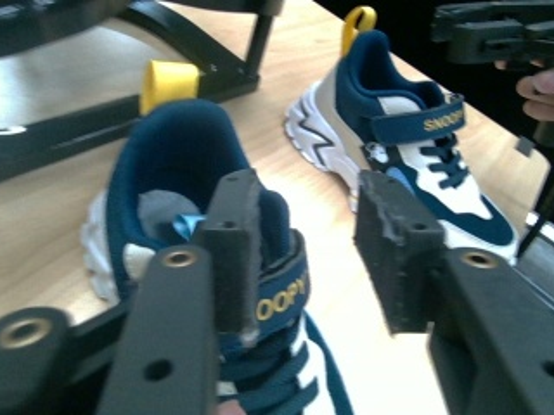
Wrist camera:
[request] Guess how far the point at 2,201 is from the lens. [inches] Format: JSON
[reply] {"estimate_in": 8.5}
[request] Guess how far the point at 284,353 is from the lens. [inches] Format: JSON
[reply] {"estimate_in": 5.5}
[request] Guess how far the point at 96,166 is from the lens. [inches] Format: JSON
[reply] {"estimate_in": 10.0}
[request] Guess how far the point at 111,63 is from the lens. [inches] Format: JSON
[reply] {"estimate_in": 13.1}
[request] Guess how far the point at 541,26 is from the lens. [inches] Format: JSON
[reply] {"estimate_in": 9.3}
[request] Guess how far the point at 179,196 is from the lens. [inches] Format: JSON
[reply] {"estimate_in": 7.0}
